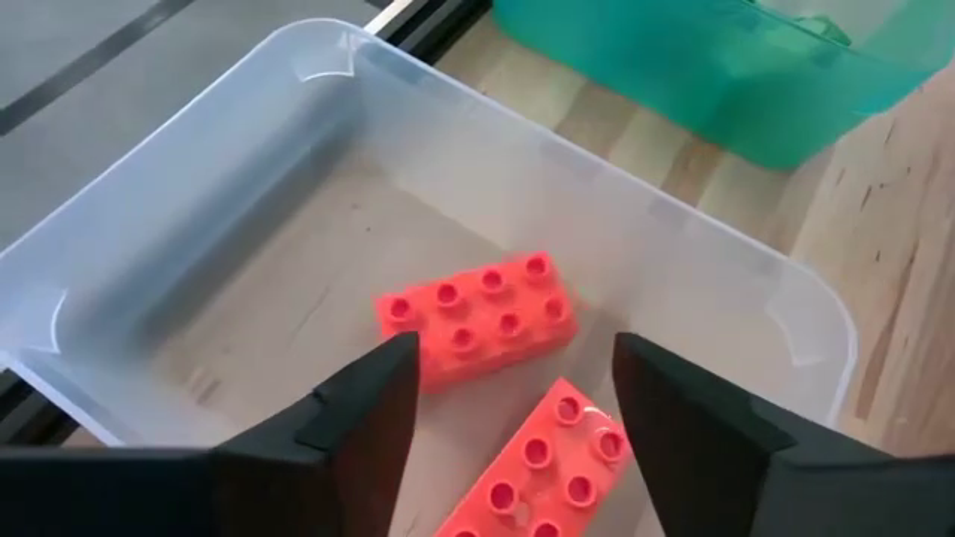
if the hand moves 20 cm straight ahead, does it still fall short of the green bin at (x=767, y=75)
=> no
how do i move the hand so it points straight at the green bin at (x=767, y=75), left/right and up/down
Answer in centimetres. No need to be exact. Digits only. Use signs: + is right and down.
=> [10, -6]
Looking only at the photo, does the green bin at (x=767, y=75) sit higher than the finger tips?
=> yes
